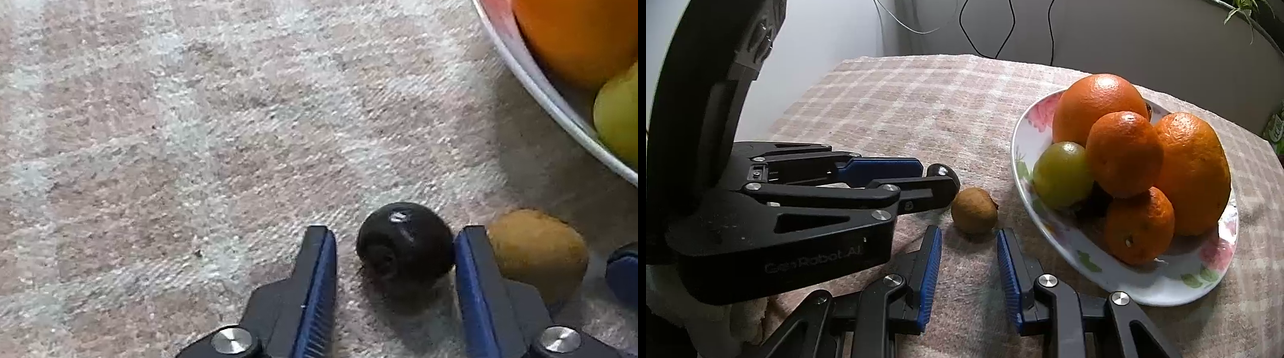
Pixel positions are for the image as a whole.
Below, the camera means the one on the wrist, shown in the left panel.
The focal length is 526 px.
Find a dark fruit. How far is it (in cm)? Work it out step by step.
Location: (405, 241)
Edge pixels: (367, 216), (438, 280)
Size in the image = sqrt((438 - 367)**2 + (280 - 216)**2) = 96 px
Actual size ~ 2.3 cm
Distance = focal length * actual size / size in the image = 526 * 2.3 / 96 = 12.6 cm
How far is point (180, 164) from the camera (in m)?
0.135
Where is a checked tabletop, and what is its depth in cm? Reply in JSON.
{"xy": [66, 70], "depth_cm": 14.3}
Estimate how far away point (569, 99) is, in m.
0.161
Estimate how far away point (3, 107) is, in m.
0.128
